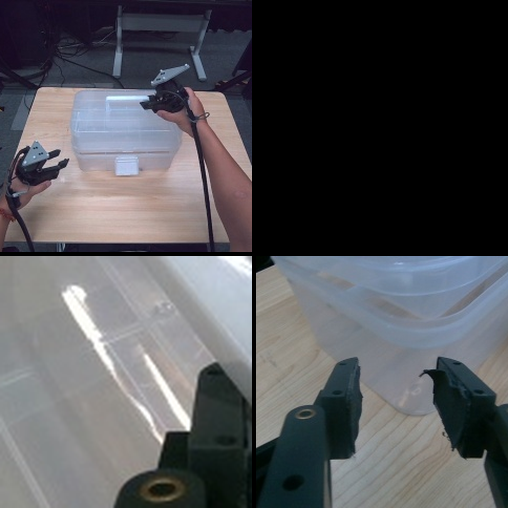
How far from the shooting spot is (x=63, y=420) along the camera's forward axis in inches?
11.76

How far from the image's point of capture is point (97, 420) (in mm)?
297

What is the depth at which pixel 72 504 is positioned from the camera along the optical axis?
278 millimetres

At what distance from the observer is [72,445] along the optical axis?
292mm

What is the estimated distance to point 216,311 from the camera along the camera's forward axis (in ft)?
0.301

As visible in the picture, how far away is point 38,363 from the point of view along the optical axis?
1.036 ft

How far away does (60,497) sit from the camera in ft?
0.919

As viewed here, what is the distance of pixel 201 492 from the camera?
71 millimetres

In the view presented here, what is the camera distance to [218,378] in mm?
102
